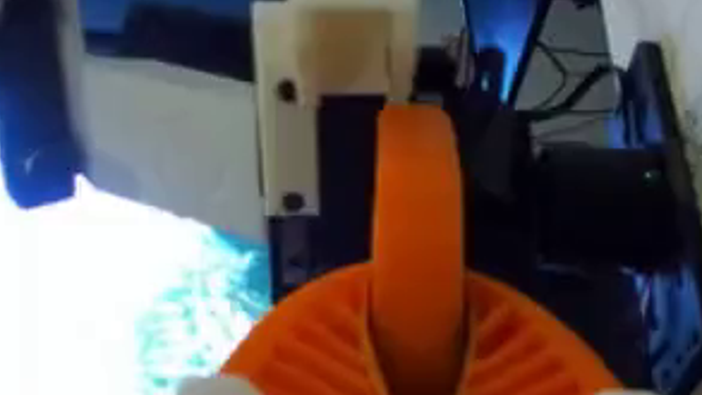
<question>How far does the camera sit from point 329,39 (m)? Answer in JSON.</question>
<answer>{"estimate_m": 0.24}</answer>
<question>Find the depth of point 8,350. Answer in m. Answer in JSON.</question>
<answer>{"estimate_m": 2.62}</answer>
<question>How far does the camera sit from point 171,113 (m)? Answer in JSON.</question>
<answer>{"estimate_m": 0.33}</answer>
<question>what depth is point 109,293 at
Answer in m. Answer in JSON.</question>
<answer>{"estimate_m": 2.75}</answer>
<question>How far off is point 1,300 from whoever took this picture (m)? Answer in JSON.</question>
<answer>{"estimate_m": 2.70}</answer>
<question>So how far away from us is point 228,302 in this picture (m)? Answer in JSON.</question>
<answer>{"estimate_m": 2.77}</answer>
<question>Q: distance between point 1,300 and point 8,350 (m)? Answer in JSON.</question>
<answer>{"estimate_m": 0.17}</answer>
